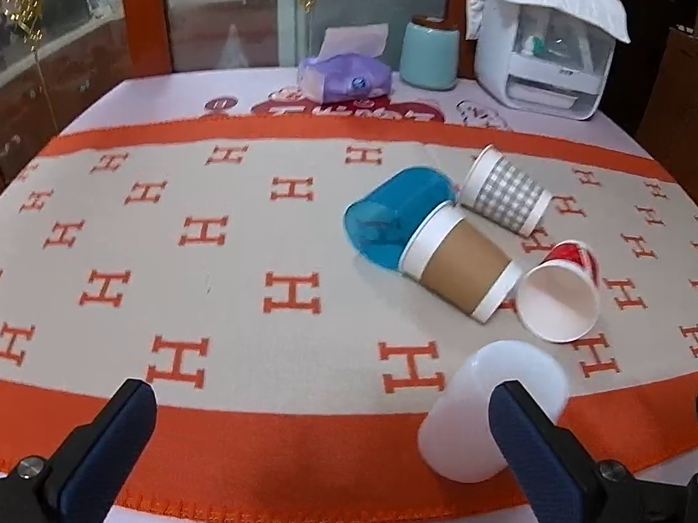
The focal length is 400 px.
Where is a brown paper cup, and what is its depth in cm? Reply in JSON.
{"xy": [450, 257], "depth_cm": 28.6}
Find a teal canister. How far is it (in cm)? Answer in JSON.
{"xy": [428, 63], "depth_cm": 64.0}
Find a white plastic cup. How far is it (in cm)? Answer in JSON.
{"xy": [457, 444], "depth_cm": 19.5}
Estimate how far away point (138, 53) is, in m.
0.715
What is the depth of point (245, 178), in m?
0.448
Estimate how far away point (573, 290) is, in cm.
26.6
